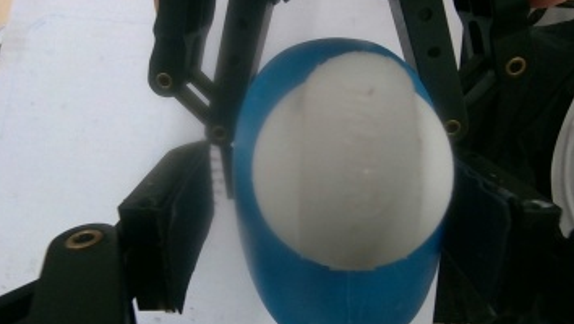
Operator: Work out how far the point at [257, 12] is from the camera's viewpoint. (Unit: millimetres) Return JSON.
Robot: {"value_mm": 100}
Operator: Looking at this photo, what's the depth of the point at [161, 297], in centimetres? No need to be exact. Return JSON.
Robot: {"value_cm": 7}
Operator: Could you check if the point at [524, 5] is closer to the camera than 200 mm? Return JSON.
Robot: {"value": true}
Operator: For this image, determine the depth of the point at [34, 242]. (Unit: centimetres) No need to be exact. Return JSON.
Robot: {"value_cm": 37}
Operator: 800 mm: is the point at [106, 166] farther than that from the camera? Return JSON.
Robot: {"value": false}
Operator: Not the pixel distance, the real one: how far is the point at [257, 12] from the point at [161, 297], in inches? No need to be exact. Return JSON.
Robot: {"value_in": 3}
